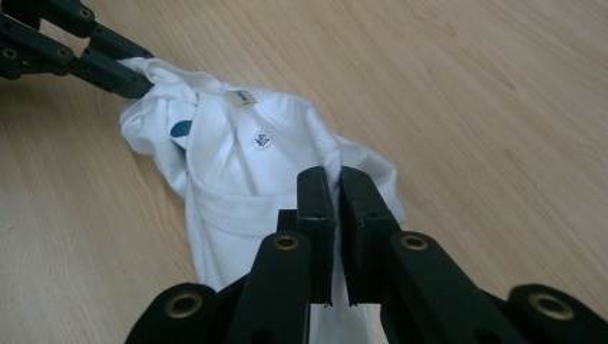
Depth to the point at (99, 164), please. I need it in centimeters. About 21.8 cm from the camera.
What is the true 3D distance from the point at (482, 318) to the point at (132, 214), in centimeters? Estimated: 21.1 cm.
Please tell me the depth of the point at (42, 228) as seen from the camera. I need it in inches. That's 7.8 in.
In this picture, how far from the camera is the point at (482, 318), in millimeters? Its depth is about 48 mm.
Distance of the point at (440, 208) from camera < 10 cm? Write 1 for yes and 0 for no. 0
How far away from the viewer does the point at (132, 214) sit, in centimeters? About 20.6 cm.
